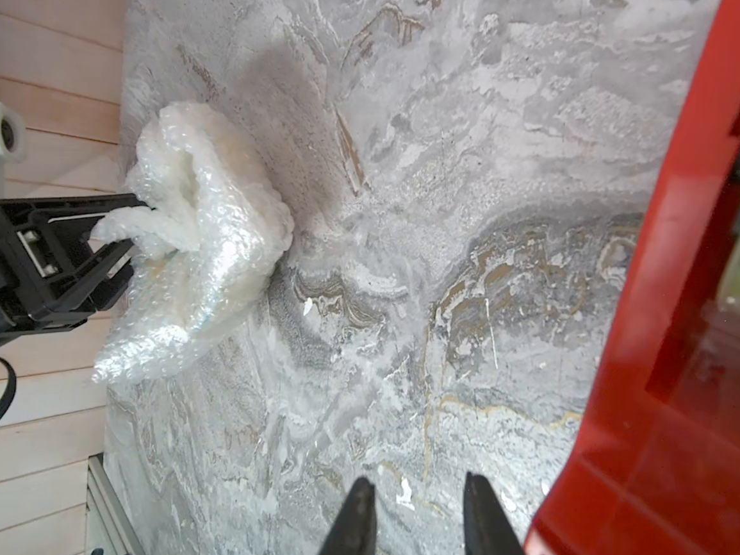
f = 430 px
**Ignoring left-right and up-down, how far ahead of the fingers along the gripper's pointing direction is the bubble wrap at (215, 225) in inches?**
6.7 inches.

**The bubble wrap sideways from the fingers: how far in inches?**
Left by 4.9 inches.

